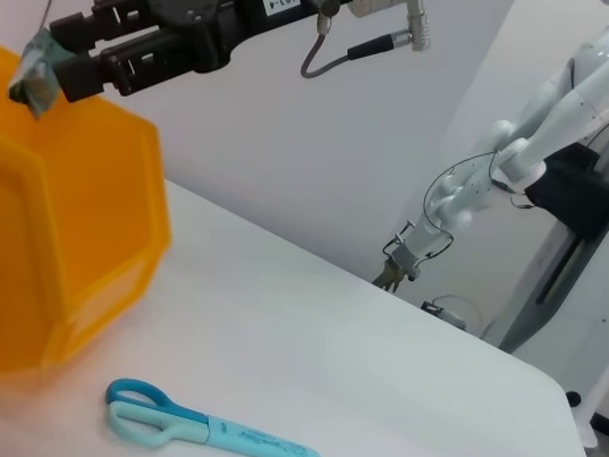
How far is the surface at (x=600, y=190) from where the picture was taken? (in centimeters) Roughly 191.5 cm from the viewpoint.
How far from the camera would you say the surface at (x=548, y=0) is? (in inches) Roughly 89.2 in from the viewpoint.
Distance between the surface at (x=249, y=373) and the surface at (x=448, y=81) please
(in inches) I get 15.1 in.
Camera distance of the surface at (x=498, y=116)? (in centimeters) The surface at (x=498, y=116) sits about 236.0 cm away.
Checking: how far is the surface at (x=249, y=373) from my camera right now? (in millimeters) 504 mm, roughly.
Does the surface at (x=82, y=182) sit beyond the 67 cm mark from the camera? No.
